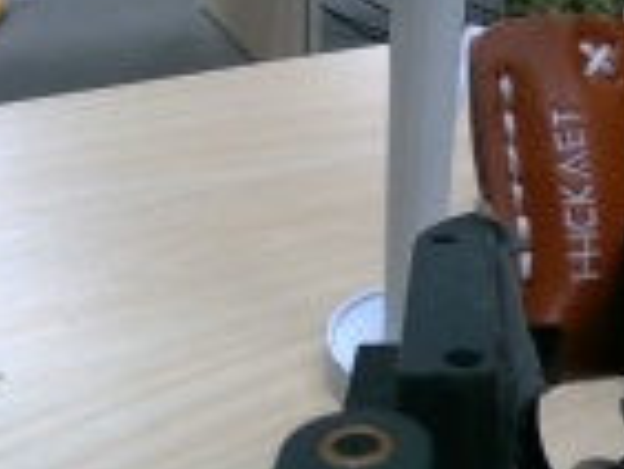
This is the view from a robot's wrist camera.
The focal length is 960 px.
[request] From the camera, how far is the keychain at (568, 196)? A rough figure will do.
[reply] 0.10 meters
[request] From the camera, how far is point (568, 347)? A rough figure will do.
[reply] 0.10 meters
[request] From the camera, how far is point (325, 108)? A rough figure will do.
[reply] 0.51 meters
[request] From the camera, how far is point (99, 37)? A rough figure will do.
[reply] 2.19 meters
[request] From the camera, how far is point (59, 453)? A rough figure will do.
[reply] 0.31 meters
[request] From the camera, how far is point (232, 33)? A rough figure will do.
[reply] 2.17 meters
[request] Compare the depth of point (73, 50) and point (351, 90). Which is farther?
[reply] point (73, 50)
